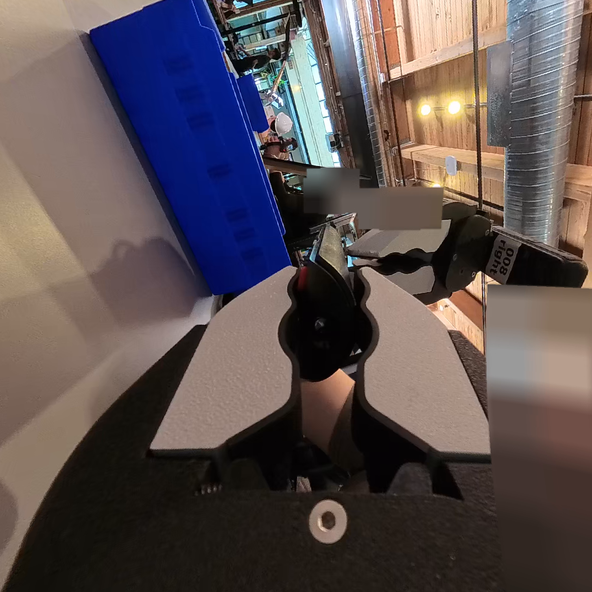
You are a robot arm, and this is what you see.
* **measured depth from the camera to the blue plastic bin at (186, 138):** 13 in
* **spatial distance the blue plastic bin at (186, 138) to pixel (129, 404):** 12 in
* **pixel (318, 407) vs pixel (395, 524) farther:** pixel (318, 407)
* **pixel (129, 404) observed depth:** 3 in
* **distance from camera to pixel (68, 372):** 6 in
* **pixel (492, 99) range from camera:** 92 in
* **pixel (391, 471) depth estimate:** 3 in
